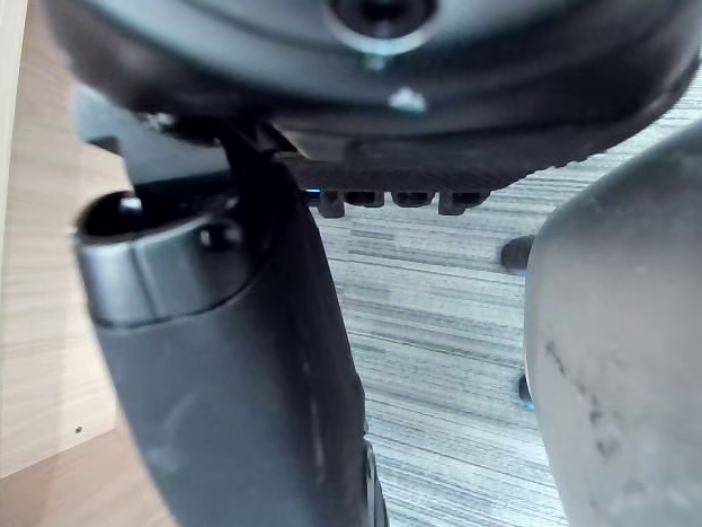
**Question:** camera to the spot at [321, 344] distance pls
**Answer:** 67 millimeters

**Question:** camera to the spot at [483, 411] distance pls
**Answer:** 560 millimeters

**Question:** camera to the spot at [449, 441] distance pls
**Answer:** 582 millimeters

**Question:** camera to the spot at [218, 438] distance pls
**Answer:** 60 millimeters

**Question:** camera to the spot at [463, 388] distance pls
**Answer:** 571 millimeters

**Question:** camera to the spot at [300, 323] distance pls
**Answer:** 61 millimeters

